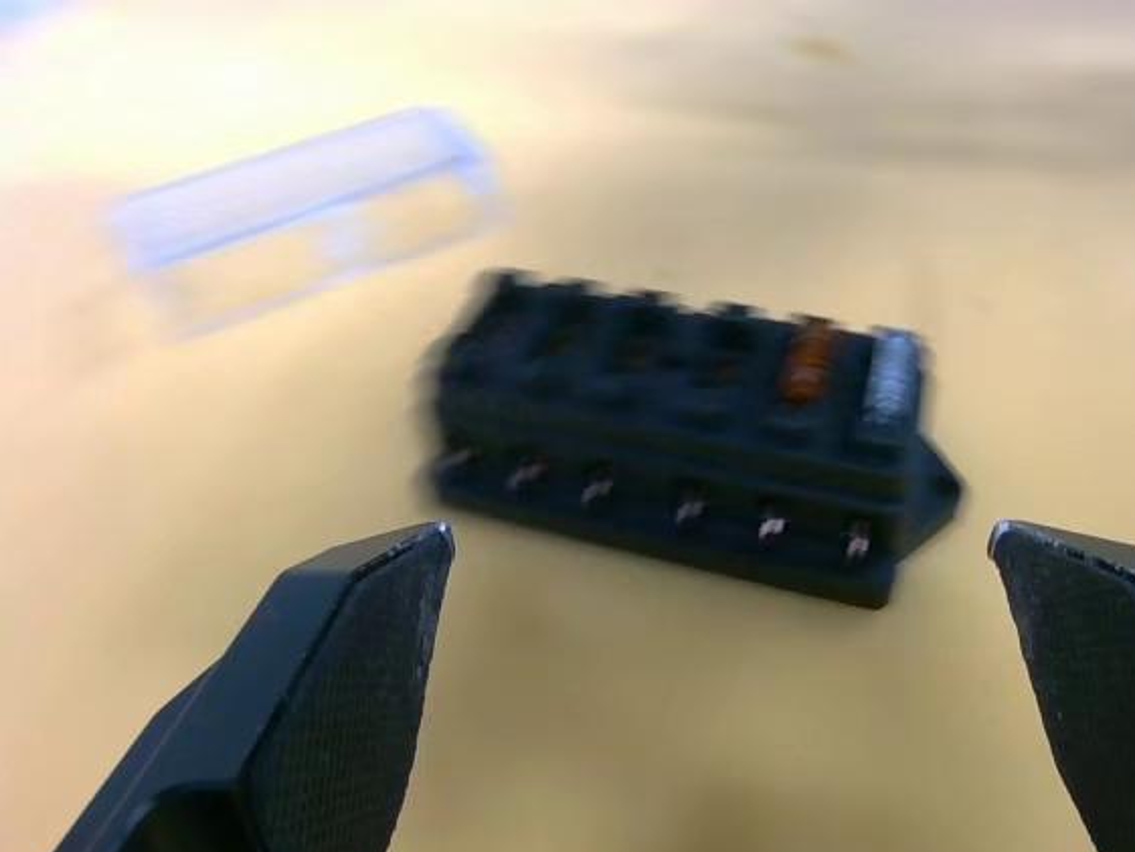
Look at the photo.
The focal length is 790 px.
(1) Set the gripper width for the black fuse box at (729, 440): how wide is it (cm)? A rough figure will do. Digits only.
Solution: 5
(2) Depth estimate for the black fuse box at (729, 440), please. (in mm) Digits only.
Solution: 139
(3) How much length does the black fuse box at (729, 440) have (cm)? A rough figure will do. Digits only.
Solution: 10
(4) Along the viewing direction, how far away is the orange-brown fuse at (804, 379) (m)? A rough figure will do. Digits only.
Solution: 0.14
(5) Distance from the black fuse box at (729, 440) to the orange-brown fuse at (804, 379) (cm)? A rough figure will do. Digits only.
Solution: 2
